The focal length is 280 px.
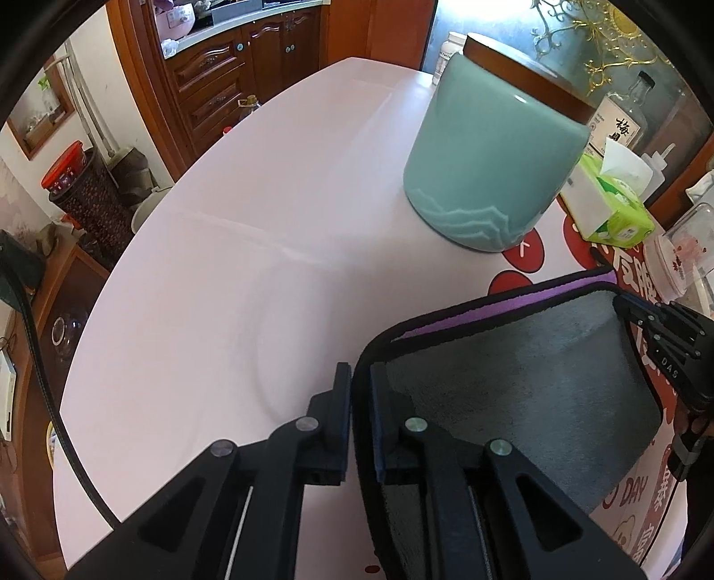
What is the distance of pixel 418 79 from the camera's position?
31.5cm

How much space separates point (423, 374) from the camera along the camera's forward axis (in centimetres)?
14.3

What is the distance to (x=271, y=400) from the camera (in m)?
0.141

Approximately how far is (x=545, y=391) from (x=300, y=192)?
0.745ft

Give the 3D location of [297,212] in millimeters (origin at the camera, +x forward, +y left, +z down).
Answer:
(190, 42, -65)

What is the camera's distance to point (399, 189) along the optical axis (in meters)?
0.206

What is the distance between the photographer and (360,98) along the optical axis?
0.268 metres

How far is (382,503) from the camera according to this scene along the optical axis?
0.111 m

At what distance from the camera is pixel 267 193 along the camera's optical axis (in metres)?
0.196

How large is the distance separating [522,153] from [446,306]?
105mm

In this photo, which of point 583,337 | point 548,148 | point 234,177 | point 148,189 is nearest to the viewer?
point 548,148

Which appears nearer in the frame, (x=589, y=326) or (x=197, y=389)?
(x=197, y=389)

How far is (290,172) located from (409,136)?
130 millimetres

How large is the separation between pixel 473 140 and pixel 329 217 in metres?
0.112

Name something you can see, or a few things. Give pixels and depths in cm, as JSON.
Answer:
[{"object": "teal ceramic jar", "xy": [491, 161], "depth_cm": 11.8}, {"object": "towel", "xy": [527, 357], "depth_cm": 15.1}, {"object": "pink table", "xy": [222, 267], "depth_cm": 17.0}]

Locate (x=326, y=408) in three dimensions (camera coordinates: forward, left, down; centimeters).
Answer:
(8.4, 0.9, 3.4)

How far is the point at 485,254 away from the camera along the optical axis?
0.188 m

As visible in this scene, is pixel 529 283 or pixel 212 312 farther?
pixel 529 283
